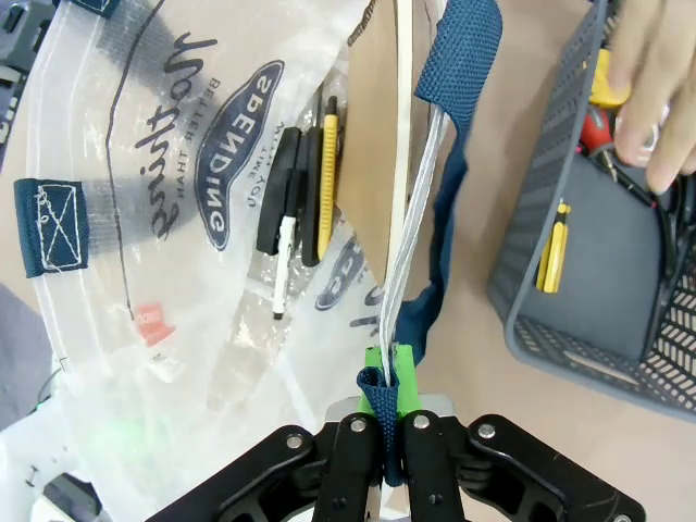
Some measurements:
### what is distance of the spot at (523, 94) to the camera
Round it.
Maybe 32cm.

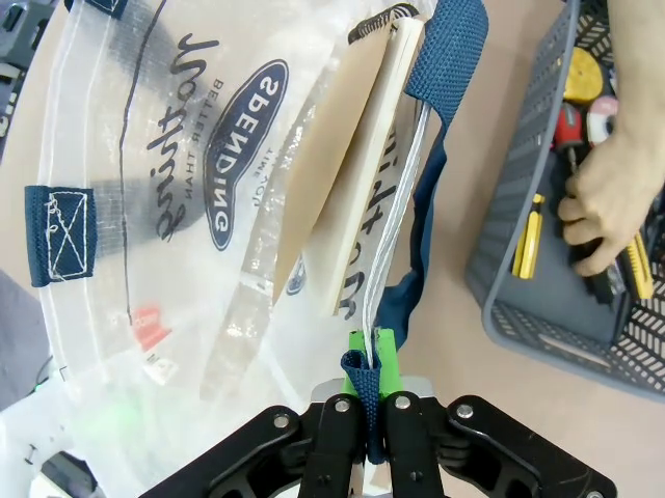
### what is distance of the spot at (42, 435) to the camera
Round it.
Maybe 43cm.

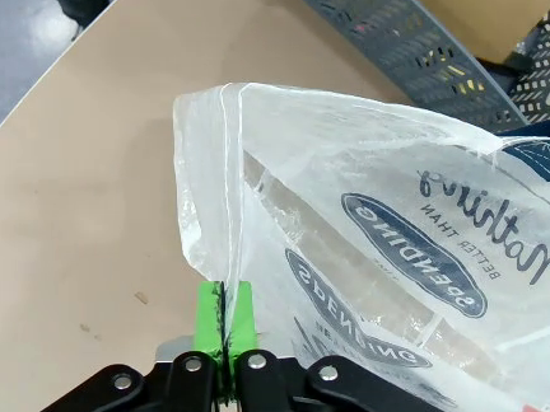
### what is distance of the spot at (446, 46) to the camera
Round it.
Maybe 31cm.

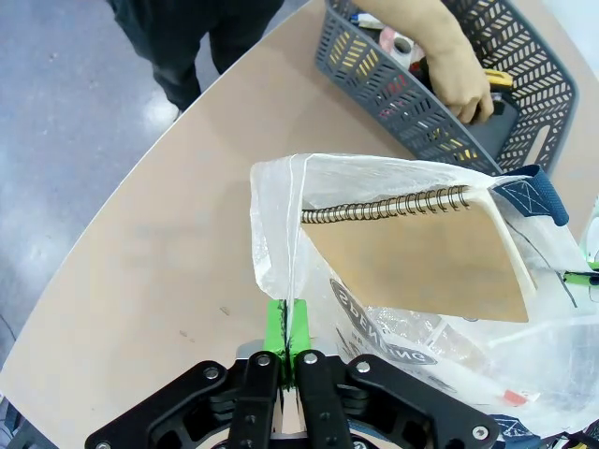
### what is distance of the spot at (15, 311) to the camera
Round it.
Maybe 114cm.

